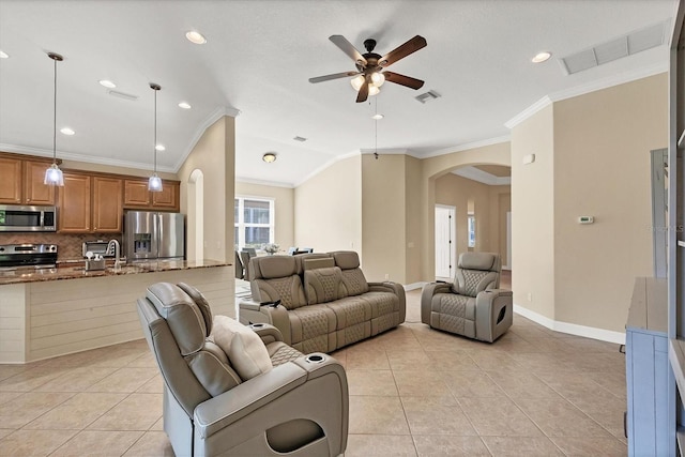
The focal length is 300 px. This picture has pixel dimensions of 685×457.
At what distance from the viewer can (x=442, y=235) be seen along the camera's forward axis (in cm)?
843

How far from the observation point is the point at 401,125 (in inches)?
194

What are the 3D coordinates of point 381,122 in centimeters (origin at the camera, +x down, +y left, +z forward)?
(-172, -63, 481)

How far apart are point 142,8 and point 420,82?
2333mm

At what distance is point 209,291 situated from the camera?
405cm

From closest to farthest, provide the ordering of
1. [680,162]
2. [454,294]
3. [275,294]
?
[680,162] → [275,294] → [454,294]

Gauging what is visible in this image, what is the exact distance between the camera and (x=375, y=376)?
273 centimetres

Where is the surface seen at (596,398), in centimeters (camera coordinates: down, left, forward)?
(134, -200, 233)

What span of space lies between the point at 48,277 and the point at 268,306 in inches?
84.6

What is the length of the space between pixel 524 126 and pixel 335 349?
420cm

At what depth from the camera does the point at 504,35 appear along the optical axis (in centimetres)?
263

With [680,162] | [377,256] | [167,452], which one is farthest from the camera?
[377,256]

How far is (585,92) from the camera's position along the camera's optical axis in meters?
3.62

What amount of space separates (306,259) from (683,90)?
3295 millimetres

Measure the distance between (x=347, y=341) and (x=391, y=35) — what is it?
310 cm

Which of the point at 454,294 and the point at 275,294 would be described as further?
the point at 454,294

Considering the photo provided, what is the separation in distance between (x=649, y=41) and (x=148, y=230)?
715cm

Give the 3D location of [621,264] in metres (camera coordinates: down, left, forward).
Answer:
(0.42, -3.21, 3.41)

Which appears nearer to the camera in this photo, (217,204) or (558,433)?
(558,433)

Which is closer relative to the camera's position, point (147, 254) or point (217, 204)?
point (217, 204)

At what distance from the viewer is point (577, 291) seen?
12.2 feet

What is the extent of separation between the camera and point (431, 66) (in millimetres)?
3146

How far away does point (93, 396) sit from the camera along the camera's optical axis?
2.36 meters
